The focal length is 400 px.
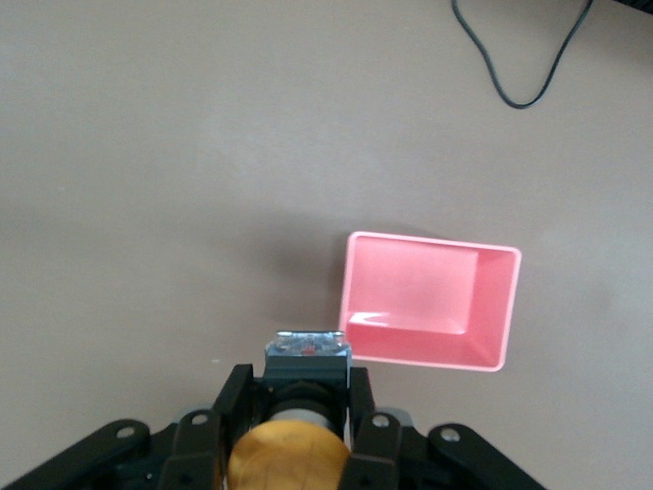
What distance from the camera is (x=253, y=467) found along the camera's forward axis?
0.364 feet

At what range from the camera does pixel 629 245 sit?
40.4 centimetres

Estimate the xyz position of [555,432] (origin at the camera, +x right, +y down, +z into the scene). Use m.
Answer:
(0.246, 0.202, 0.425)

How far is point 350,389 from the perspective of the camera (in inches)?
5.44

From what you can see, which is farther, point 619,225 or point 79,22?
point 619,225

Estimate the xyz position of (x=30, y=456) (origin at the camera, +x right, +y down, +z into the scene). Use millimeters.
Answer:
(-317, 223, 416)

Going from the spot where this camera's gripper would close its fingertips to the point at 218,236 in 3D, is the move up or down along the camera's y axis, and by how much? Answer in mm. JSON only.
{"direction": "up", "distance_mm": 70}

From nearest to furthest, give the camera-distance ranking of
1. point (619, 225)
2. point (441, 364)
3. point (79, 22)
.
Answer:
point (441, 364)
point (79, 22)
point (619, 225)

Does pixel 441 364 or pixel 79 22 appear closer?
pixel 441 364

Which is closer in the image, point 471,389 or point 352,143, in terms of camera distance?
point 352,143

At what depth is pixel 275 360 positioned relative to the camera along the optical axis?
6.16 inches

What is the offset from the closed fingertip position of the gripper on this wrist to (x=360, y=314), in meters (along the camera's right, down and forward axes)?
(0.043, 0.010, 0.242)

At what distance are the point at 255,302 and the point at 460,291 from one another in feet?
0.690

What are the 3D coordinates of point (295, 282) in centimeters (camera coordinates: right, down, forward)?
(-3.4, 3.6, 40.1)

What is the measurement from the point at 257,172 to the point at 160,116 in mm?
107

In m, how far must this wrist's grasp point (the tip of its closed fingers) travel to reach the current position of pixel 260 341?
0.254

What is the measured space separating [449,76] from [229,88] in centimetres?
21.3

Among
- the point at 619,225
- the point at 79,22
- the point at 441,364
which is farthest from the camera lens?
the point at 619,225

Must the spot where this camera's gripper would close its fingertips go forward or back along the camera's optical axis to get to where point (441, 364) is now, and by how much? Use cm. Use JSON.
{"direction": "forward", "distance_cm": 18.0}

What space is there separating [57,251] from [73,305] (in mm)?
57

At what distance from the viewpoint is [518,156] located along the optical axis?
39.1 centimetres

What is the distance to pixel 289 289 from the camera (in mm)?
402

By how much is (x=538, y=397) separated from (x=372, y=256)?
23.7 cm

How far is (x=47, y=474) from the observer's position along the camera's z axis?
0.093 m

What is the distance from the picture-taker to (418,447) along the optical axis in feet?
0.365

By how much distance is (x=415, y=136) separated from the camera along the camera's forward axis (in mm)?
387

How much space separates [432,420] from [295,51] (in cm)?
40.2
